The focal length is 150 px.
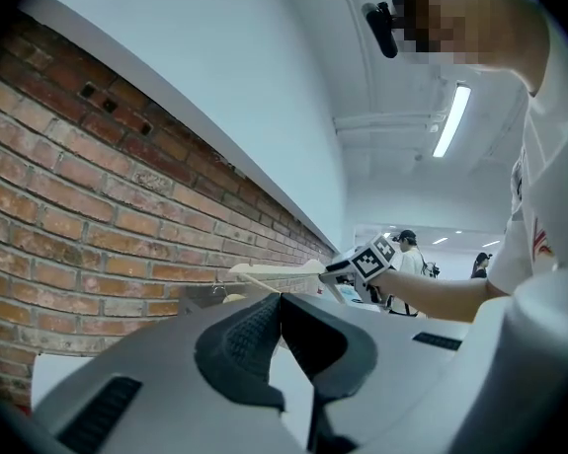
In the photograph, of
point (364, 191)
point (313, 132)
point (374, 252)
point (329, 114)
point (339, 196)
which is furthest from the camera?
point (364, 191)

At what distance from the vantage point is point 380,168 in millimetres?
2512

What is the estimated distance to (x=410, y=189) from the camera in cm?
239.7

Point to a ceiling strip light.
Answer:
(451, 118)

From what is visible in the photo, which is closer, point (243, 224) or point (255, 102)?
point (255, 102)

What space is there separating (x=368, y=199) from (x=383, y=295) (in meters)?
2.971

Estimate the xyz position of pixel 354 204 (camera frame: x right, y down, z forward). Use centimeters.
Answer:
(144.7, -45.1, 290.9)

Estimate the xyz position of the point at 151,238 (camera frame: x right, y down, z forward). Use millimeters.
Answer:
(-355, 34, 319)

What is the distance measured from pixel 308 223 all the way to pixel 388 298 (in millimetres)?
834

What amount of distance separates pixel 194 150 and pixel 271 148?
277 millimetres

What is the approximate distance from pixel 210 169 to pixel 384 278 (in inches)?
23.69

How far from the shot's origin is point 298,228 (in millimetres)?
1195

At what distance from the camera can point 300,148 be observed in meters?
0.768

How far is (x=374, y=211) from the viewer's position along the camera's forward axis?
270.2 centimetres

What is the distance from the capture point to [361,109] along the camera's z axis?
1.530 m

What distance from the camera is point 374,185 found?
276.0cm

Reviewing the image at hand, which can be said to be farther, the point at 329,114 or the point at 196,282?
the point at 329,114

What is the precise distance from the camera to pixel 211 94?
0.274 m
